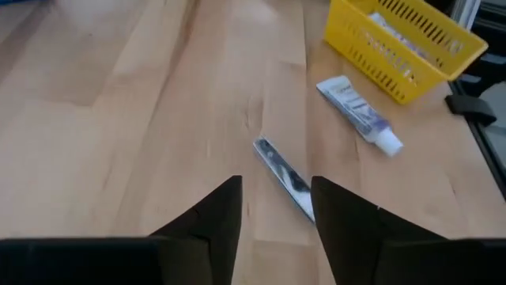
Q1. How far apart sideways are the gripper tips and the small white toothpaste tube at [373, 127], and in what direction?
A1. Right: 3.9 inches

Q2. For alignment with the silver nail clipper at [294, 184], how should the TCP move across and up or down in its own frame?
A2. Right: 0.8 inches, down: 1.5 inches

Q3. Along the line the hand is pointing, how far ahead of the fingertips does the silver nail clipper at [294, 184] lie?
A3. Approximately 2.9 inches

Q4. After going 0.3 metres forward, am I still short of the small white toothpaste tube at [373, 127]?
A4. No

